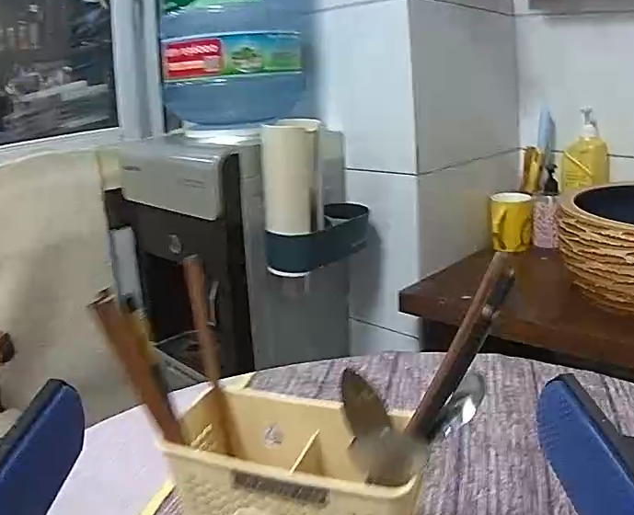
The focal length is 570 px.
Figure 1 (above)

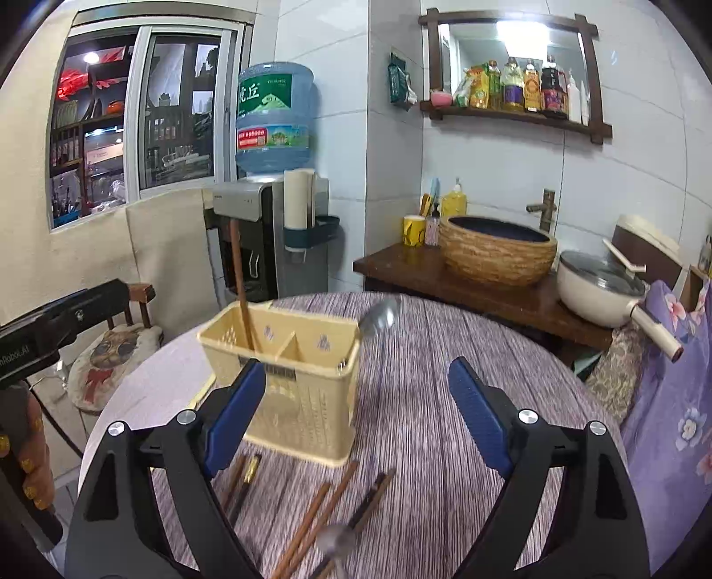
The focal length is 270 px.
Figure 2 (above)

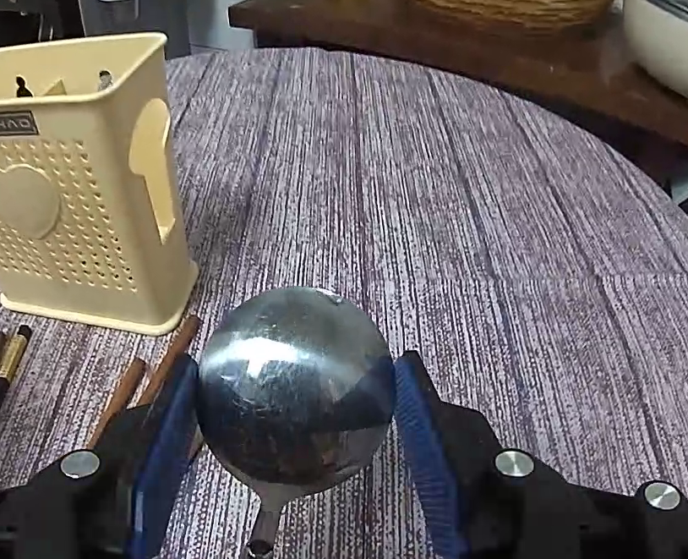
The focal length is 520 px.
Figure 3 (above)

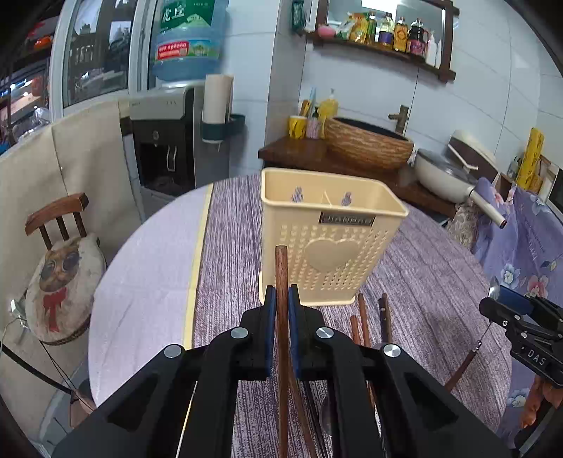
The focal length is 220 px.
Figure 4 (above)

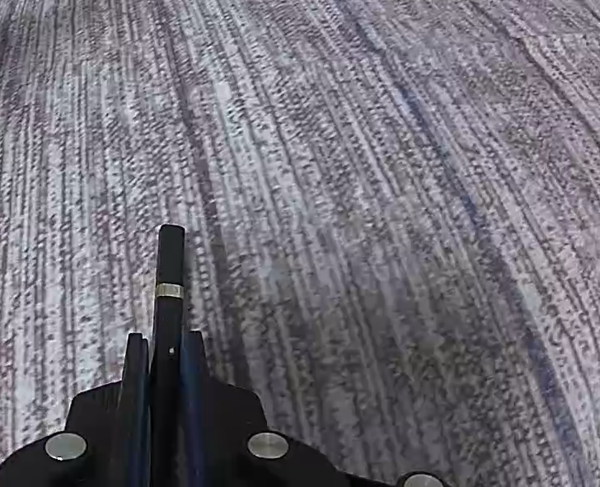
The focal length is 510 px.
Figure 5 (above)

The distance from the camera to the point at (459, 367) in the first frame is 0.27 metres.
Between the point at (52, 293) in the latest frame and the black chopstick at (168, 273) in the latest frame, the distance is 0.04 metres.
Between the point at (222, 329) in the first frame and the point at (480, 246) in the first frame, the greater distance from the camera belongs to the point at (480, 246) in the first frame.
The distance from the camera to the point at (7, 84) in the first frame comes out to 0.92 metres.
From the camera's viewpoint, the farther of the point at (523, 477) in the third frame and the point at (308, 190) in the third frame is the point at (308, 190) in the third frame.
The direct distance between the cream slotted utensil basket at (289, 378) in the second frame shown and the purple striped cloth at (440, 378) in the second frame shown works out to 0.27 metres.
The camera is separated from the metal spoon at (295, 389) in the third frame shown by 0.11 metres.
